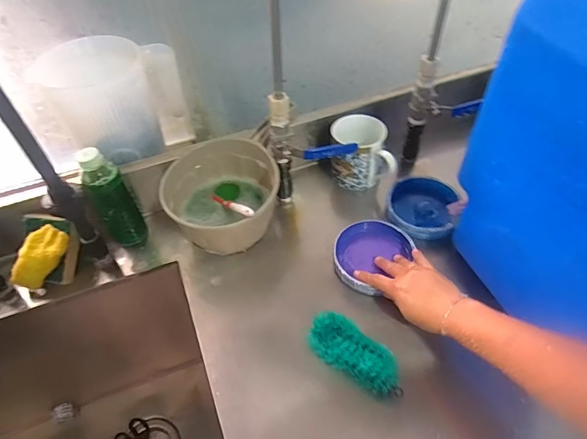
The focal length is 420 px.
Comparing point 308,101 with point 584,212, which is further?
point 308,101

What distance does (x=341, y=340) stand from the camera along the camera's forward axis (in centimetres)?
53.7

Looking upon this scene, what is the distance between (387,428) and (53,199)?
517 mm

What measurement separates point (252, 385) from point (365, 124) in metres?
0.450

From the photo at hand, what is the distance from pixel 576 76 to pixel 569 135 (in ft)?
0.168

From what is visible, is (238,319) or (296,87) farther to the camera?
(296,87)

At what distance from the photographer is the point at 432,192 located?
2.399 feet

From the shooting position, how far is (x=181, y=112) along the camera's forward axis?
0.711 metres

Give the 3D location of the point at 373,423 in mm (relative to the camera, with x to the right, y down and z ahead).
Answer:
(97, 248, 513)

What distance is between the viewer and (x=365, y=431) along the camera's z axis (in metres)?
0.505

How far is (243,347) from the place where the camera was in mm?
571

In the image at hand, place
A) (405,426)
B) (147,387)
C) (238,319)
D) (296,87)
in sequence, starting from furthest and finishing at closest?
(147,387)
(296,87)
(238,319)
(405,426)

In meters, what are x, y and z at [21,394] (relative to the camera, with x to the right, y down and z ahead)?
(-0.635, 0.409, 0.985)

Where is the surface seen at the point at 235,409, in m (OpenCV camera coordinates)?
(-0.072, 0.234, 0.519)

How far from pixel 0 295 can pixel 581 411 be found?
0.749 meters

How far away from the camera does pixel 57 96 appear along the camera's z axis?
0.589m

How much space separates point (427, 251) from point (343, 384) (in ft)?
0.891

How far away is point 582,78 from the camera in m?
0.360

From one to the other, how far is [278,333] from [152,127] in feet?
1.222

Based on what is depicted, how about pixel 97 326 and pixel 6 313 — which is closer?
pixel 6 313

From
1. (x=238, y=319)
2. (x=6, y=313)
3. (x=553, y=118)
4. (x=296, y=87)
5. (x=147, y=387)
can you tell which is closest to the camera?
(x=553, y=118)

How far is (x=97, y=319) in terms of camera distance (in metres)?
0.972

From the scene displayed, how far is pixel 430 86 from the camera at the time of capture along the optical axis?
0.666 meters
